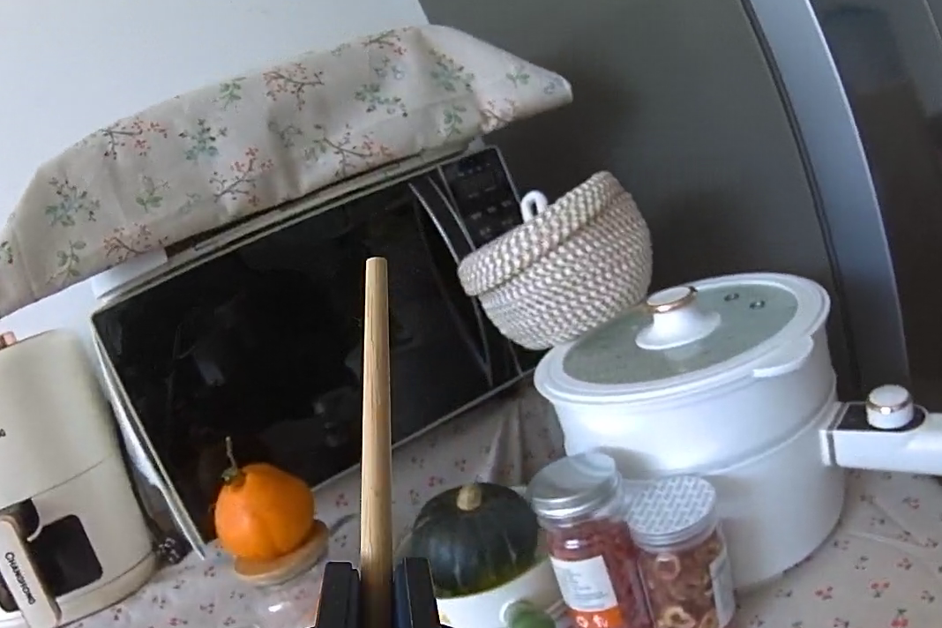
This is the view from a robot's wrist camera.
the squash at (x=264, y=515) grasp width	8 centimeters.
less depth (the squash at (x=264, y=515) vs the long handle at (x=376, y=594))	The long handle.
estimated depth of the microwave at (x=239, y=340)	59 centimeters.
